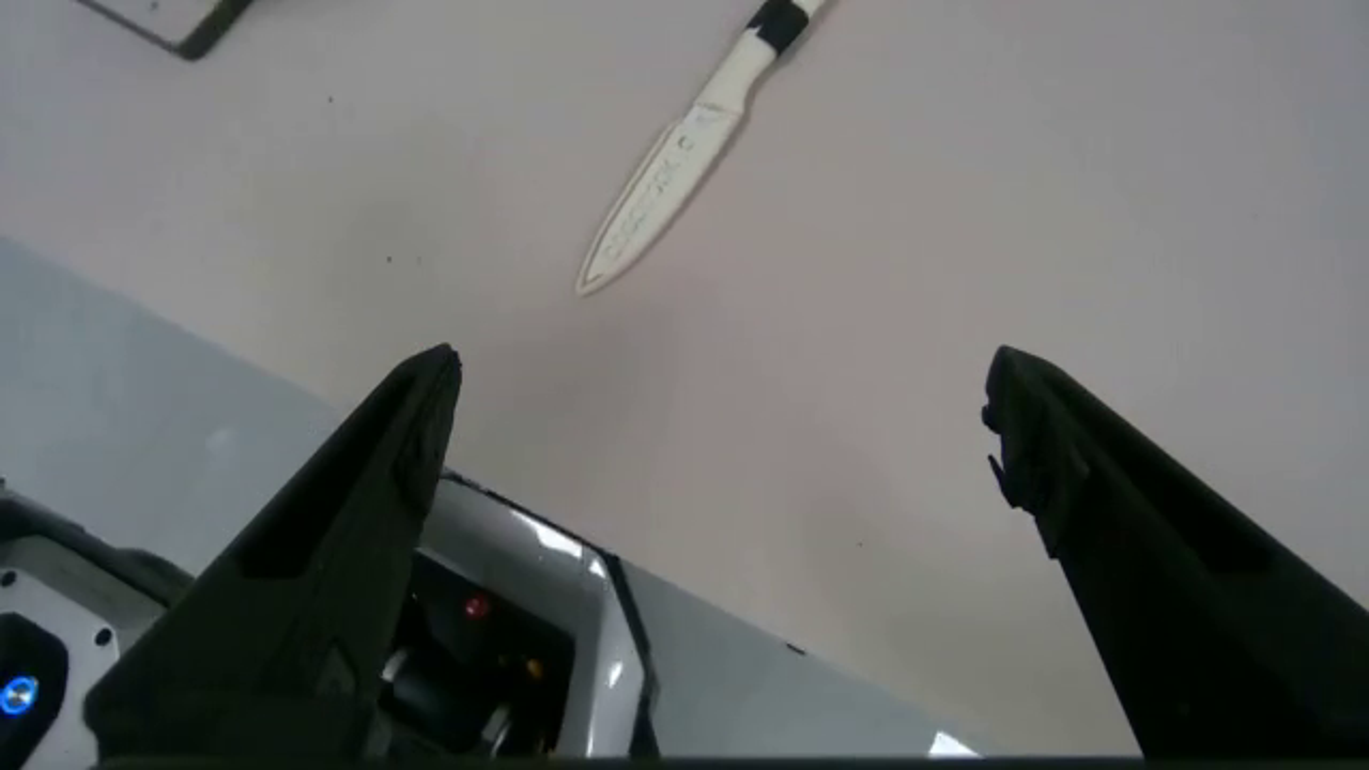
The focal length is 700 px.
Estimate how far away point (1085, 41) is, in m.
0.315
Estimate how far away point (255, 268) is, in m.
0.340
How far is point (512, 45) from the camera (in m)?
0.347
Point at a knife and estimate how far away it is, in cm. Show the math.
Location: (683, 159)
Endpoints: (671, 123), (719, 159)
Apparent size = √((719 - 671)² + (159 - 123)²) = 60 px
True size ≈ 2.8 cm
Depth = focal length · true size / apparent size = 700 · 2.8 / 60 = 32.7 cm
